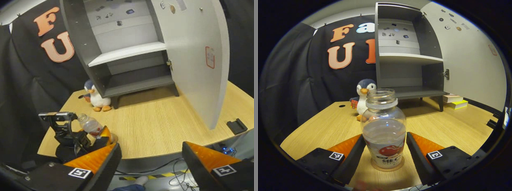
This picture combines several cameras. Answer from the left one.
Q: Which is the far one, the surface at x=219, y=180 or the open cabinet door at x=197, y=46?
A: open cabinet door at x=197, y=46
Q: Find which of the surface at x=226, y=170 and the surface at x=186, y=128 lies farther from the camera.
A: surface at x=186, y=128
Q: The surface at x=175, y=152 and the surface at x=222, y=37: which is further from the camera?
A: surface at x=175, y=152
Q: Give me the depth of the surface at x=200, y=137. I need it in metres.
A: 0.413
